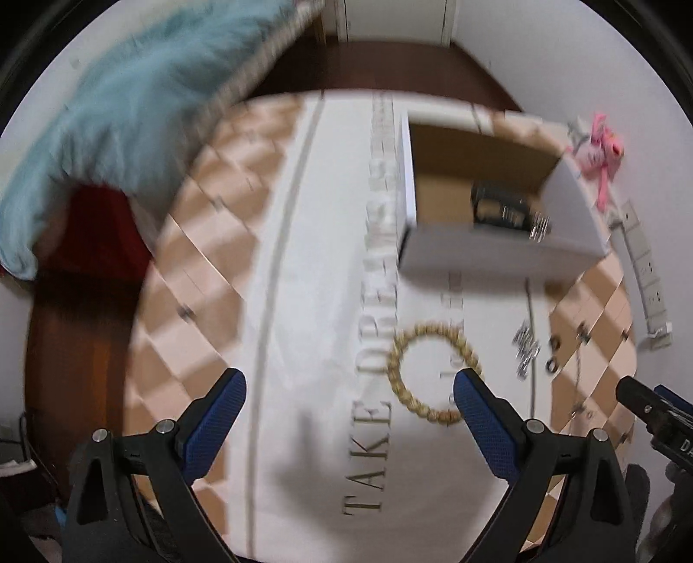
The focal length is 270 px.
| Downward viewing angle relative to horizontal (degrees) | 68 |
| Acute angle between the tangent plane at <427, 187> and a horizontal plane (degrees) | 2 |
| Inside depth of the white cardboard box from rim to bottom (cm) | 7.2 |
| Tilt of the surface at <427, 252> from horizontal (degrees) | 87 |
